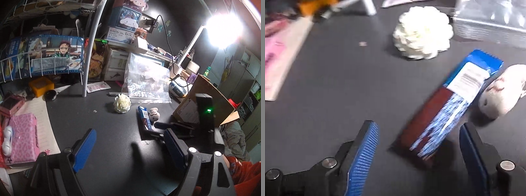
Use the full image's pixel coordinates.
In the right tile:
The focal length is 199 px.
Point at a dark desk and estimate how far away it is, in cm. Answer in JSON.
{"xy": [339, 101], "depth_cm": 18.8}
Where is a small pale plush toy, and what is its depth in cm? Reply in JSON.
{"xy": [503, 94], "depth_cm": 12.5}
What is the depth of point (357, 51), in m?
0.231
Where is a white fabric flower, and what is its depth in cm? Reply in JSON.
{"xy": [423, 36], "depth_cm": 17.9}
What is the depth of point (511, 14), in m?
0.181
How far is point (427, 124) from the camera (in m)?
0.136
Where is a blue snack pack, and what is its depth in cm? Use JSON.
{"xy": [449, 104], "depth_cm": 14.3}
